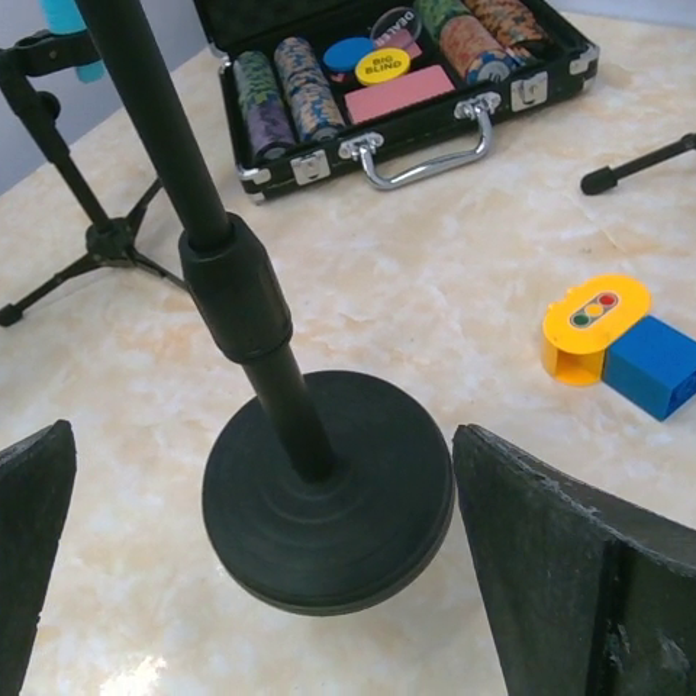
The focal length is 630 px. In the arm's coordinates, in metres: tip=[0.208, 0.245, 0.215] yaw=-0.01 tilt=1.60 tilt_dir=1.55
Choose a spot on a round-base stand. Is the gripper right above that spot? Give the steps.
Round-base stand: pixel (324, 544)
Spot straight below the gripper: (353, 610)
Gap right in the image ≈ -0.009 m
Gap up in the image ≈ 0.024 m
Image right, in the arm's axes = (cos(yaw), sin(yaw)) = (cos(-0.01), sin(-0.01)) = (1.000, -0.010)
Image up, in the arm's axes = (-sin(yaw), cos(yaw)) = (0.010, 1.000)
Move = gap right × image right + gap up × image up = -0.009 × (1.000, -0.010) + 0.024 × (0.010, 1.000) = (-0.009, 0.024) m
Goal = tip + move = (0.208, 0.245) + (-0.009, 0.024) = (0.199, 0.269) m
Distance to move = √((-0.009)² + 0.024²) = 0.026 m
Lined up (within 0.02 m)? 0.026 ≥ 0.02, so no
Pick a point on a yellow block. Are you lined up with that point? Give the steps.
Yellow block: pixel (602, 308)
Spot straight below the gripper: (353, 610)
Gap right in the image ≈ 0.145 m
Gap up in the image ≈ 0.163 m
Image right, in the arm's axes = (cos(yaw), sin(yaw)) = (cos(-0.01), sin(-0.01)) = (1.000, -0.010)
Image up, in the arm's axes = (-sin(yaw), cos(yaw)) = (0.010, 1.000)
Move = gap right × image right + gap up × image up = 0.145 × (1.000, -0.010) + 0.163 × (0.010, 1.000) = (0.147, 0.162) m
Goal = tip + move = (0.208, 0.245) + (0.147, 0.162) = (0.355, 0.407) m
Distance to move = √(0.147² + 0.162²) = 0.219 m
Lined up (within 0.02 m)? 0.219 ≥ 0.02, so no
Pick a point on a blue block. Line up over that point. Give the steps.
Blue block: pixel (657, 363)
Spot straight below the gripper: (353, 610)
Gap right in the image ≈ 0.159 m
Gap up in the image ≈ 0.122 m
Image right, in the arm's axes = (cos(yaw), sin(yaw)) = (cos(-0.01), sin(-0.01)) = (1.000, -0.010)
Image up, in the arm's axes = (-sin(yaw), cos(yaw)) = (0.010, 1.000)
Move = gap right × image right + gap up × image up = 0.159 × (1.000, -0.010) + 0.122 × (0.010, 1.000) = (0.160, 0.120) m
Goal = tip + move = (0.208, 0.245) + (0.160, 0.120) = (0.368, 0.365) m
Distance to move = √(0.160² + 0.120²) = 0.200 m
Lined up before the move (within 0.02 m)? 0.200 ≥ 0.02, so no
